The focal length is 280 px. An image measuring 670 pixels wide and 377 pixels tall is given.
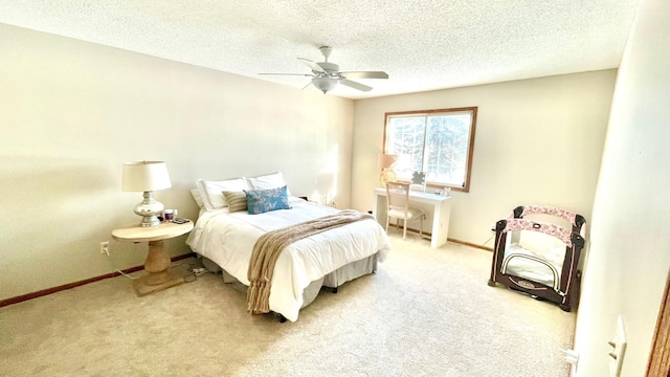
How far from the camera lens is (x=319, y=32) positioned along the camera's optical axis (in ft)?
7.39

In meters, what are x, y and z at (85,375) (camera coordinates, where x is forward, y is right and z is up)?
(1.77, -1.59, -1.19)

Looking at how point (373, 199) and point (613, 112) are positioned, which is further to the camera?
point (373, 199)

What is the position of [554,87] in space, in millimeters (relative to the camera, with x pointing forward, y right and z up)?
(3352, 2647, 1219)

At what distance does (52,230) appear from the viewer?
8.66ft

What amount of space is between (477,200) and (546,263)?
60.1 inches

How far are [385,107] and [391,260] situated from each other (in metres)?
2.80

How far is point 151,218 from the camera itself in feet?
9.32

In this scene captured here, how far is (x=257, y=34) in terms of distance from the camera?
232 cm

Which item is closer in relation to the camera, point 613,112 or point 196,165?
point 613,112

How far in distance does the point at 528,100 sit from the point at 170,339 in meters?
4.60

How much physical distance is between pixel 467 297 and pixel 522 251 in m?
1.04

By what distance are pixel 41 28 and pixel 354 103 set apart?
429cm

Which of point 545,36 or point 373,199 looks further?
point 373,199

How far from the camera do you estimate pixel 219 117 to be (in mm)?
3676

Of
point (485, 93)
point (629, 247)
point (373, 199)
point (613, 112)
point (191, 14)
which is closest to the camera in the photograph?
point (629, 247)

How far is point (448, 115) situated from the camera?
4324mm

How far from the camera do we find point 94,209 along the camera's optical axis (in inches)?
112

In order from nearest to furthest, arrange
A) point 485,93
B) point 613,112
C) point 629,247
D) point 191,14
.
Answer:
1. point 629,247
2. point 191,14
3. point 613,112
4. point 485,93

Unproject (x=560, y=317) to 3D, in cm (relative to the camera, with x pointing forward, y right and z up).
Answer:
(249, 202, -116)

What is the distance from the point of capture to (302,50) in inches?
105

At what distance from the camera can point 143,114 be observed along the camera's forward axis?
3.06m

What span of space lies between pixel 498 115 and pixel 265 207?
336cm
